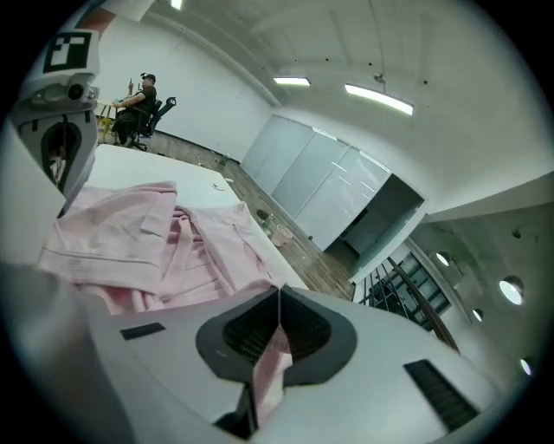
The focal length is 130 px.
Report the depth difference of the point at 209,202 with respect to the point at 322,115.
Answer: About -2.54 m.
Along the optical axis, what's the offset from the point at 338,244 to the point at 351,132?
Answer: About -1.79 m.
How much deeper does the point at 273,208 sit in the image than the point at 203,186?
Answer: About 2.78 m.
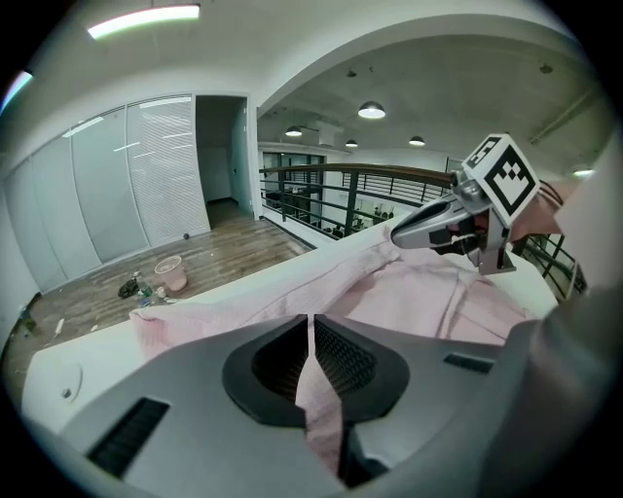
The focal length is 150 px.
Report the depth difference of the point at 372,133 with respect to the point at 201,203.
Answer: About 3.06 m.
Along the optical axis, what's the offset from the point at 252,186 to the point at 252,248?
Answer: About -0.72 m.
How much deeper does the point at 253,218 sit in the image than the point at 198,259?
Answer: About 1.36 m.
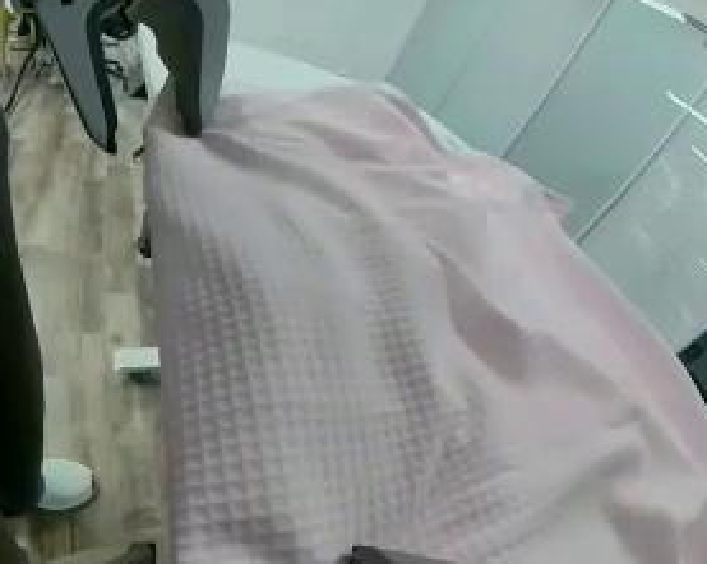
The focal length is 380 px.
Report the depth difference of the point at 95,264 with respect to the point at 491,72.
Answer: About -2.81 m.
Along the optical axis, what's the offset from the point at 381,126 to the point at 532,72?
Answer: About 3.20 m.
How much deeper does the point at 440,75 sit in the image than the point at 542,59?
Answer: About 0.91 m.
